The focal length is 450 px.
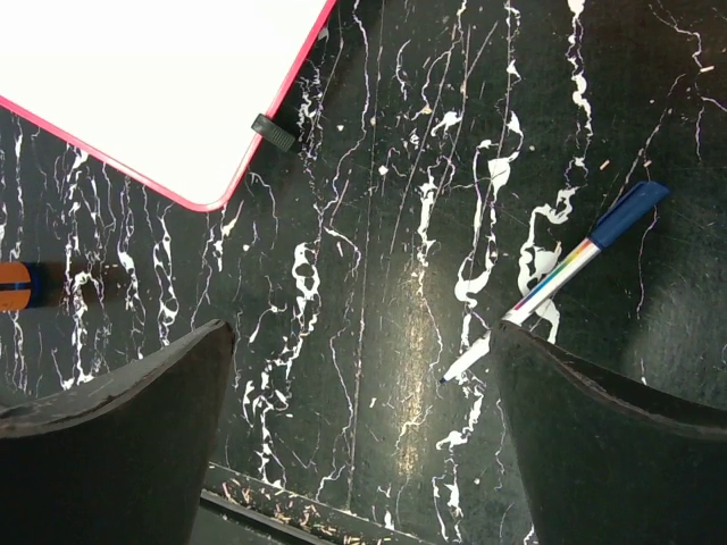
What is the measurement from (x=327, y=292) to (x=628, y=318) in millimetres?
198

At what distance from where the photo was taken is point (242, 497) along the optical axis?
38.9 centimetres

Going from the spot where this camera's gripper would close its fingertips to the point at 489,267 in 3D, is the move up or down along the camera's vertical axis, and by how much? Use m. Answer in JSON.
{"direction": "up", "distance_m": 0.026}

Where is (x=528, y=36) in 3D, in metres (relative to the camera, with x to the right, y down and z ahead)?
(0.097, -0.145, 0.266)

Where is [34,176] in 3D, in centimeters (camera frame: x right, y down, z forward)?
(-38.9, -11.8, 51.2)

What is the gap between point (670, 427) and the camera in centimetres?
6.5

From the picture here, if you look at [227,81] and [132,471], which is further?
[227,81]

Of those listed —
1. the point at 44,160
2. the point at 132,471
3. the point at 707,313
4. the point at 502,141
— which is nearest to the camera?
the point at 132,471

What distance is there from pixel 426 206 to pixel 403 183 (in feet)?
0.077

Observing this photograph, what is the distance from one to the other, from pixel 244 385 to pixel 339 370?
3.76 inches

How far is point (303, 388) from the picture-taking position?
34.9 cm

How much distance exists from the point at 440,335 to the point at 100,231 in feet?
1.233

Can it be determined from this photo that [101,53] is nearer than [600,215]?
No

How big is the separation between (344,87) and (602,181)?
0.613 feet

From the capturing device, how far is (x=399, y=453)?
31.4 cm

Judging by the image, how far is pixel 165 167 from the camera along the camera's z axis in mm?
331

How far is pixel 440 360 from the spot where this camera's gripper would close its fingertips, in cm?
16.1

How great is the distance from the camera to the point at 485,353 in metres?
0.284

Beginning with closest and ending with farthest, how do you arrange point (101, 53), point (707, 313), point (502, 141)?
point (707, 313), point (502, 141), point (101, 53)

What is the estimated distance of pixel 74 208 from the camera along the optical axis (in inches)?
18.88

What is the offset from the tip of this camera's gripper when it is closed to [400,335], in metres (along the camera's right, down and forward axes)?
(0.024, 0.021, 0.161)

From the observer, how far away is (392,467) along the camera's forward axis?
1.039 feet

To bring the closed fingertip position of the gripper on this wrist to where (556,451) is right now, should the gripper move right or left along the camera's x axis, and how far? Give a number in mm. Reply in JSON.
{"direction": "right", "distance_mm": 44}

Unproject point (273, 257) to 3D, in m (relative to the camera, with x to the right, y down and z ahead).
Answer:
(-0.076, -0.016, 0.358)

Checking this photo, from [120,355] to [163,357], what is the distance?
0.399 metres

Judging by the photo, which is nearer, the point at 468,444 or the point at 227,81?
the point at 468,444

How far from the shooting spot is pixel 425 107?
0.973 ft
